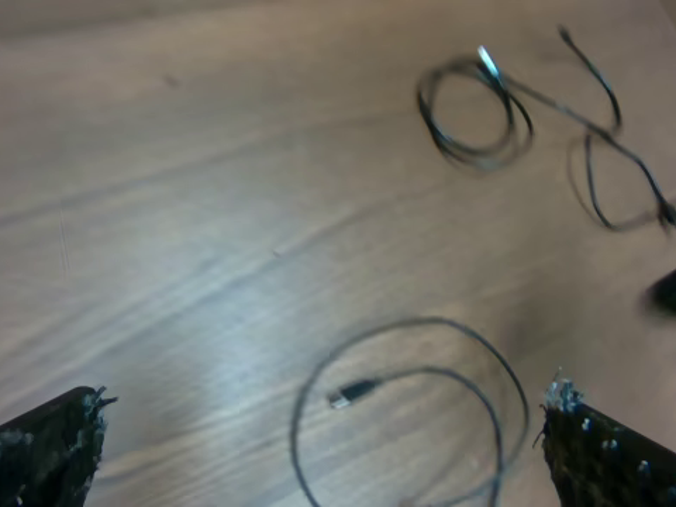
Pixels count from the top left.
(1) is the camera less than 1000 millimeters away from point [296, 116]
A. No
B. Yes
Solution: B. Yes
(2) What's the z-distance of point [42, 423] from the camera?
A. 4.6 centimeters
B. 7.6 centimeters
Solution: B. 7.6 centimeters
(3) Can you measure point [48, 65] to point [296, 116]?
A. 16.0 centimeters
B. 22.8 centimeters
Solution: B. 22.8 centimeters
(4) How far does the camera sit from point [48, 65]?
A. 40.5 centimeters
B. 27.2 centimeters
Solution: A. 40.5 centimeters
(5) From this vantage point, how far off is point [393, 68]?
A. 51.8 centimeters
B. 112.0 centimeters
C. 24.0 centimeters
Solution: A. 51.8 centimeters
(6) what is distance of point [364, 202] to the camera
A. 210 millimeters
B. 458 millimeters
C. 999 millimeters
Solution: B. 458 millimeters
